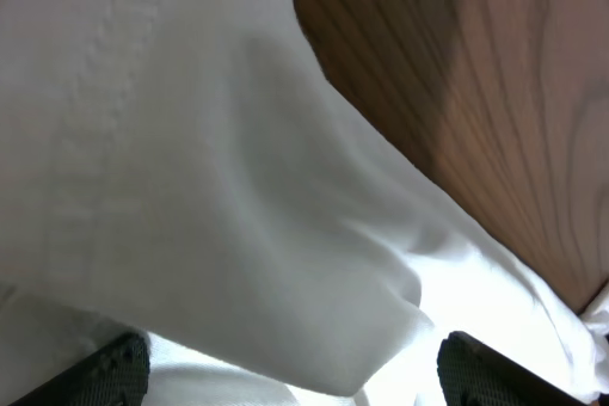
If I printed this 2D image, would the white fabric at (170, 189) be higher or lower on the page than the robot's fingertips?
Higher
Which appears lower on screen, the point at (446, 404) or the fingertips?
The point at (446, 404)
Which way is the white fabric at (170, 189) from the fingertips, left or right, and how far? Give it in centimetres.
Left by 2.5 centimeters
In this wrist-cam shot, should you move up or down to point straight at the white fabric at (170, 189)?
Up
